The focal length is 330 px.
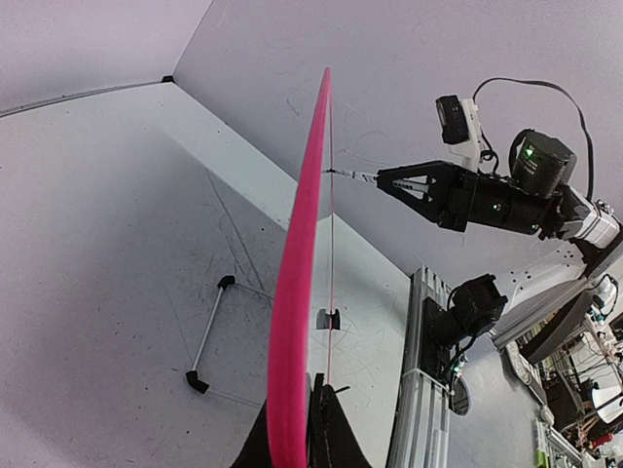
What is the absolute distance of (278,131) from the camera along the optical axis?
698 millimetres

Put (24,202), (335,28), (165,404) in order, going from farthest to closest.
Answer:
(335,28) > (24,202) > (165,404)

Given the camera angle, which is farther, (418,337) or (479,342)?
(479,342)

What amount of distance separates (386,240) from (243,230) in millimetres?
358

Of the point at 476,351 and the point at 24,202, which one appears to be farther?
the point at 476,351

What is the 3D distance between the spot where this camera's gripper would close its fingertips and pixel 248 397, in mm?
257

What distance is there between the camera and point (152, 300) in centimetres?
32.1

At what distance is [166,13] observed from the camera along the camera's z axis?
1.761ft

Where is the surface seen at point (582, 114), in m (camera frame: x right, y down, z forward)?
(0.559, -0.226, 0.472)

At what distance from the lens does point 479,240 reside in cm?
65.6

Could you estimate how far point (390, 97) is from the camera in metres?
0.599

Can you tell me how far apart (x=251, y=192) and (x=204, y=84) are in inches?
13.31

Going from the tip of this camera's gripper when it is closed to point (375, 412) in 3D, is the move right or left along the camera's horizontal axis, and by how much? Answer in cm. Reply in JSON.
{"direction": "right", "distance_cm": 9.5}

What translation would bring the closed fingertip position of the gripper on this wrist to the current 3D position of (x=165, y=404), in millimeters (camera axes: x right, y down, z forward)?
(-125, 108, 162)

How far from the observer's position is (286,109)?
67.4cm

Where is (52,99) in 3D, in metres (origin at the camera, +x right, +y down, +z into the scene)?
(-0.437, -0.222, 0.432)

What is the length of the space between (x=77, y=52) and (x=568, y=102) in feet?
3.002

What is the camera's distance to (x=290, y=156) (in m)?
0.714

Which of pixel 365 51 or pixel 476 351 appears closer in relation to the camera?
pixel 365 51

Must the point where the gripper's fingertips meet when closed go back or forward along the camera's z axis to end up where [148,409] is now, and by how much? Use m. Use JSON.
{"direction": "forward", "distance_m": 0.148}

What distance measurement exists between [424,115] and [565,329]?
112.9 cm

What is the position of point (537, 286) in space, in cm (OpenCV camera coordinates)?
(39.6, 9.8, 45.8)

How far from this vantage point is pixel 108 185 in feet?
1.251

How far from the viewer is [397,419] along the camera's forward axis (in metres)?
0.404

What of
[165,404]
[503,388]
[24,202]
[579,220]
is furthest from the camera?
[503,388]

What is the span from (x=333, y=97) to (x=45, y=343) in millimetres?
624

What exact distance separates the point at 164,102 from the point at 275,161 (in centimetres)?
27.7
